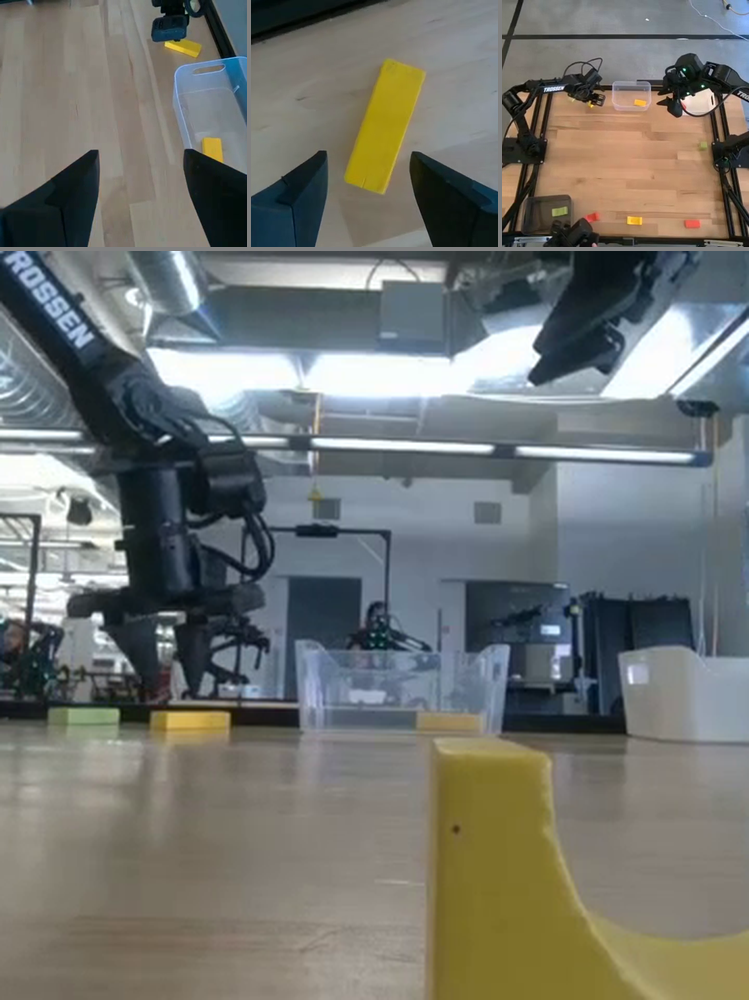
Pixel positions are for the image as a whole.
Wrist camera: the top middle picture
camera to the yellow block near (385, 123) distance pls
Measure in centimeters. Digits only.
12.5
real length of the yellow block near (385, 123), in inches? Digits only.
2.9
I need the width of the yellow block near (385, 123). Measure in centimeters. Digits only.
2.4
